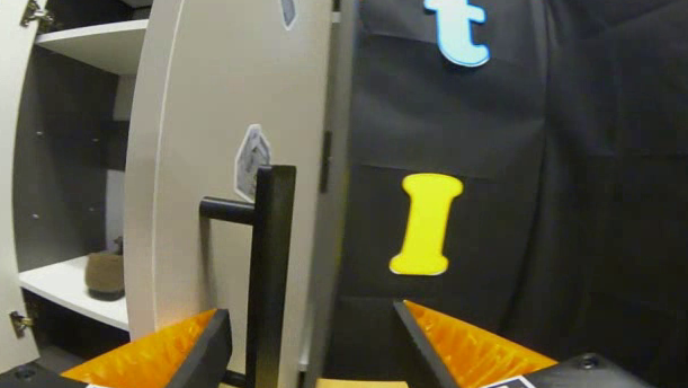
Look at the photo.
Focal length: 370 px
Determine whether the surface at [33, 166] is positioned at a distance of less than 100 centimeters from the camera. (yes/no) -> Yes
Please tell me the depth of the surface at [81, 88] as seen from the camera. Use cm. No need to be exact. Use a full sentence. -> Looking through the camera, the surface at [81, 88] is about 56 centimeters away.
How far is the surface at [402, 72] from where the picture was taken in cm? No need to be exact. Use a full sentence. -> The image puts the surface at [402, 72] at a depth of 104 centimeters.
